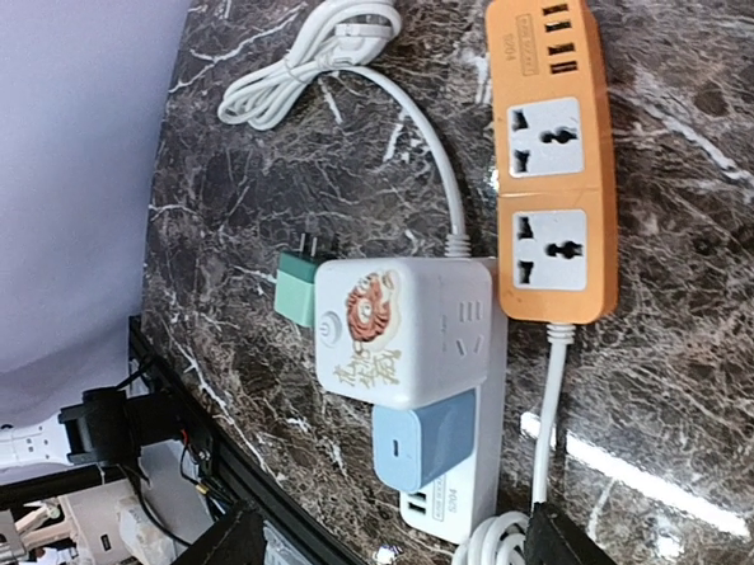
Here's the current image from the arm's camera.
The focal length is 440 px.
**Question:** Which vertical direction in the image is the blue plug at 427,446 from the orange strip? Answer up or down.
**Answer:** down

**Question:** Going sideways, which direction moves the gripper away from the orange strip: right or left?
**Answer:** left

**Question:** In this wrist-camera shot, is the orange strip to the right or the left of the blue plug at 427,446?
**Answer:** right

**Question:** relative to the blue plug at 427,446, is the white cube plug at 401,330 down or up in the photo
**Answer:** up

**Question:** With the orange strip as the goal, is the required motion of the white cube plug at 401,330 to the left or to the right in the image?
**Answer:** right

